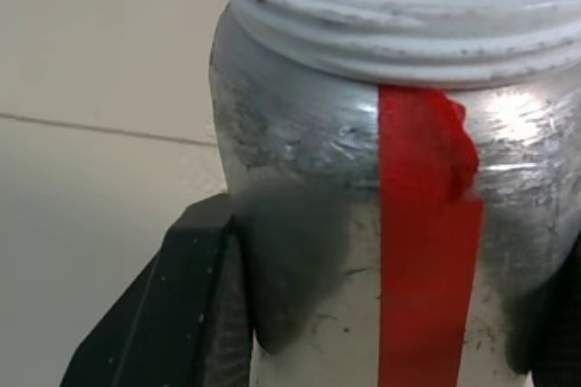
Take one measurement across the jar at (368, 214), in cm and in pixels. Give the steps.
True size ≈ 3.7 cm
Endpoints: (235, 207), (577, 227)
Apparent size = √((577 - 235)² + (227 - 207)²) = 343 px
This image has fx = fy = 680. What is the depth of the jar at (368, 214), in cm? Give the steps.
Depth = focal length · true size / apparent size = 680 · 3.7 / 343 = 7.3 cm
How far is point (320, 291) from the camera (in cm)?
7.2
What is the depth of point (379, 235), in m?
0.065
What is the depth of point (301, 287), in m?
0.073
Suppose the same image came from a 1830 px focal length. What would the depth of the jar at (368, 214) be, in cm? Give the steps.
Depth = focal length · true size / apparent size = 1830 · 3.7 / 343 = 19.7 cm
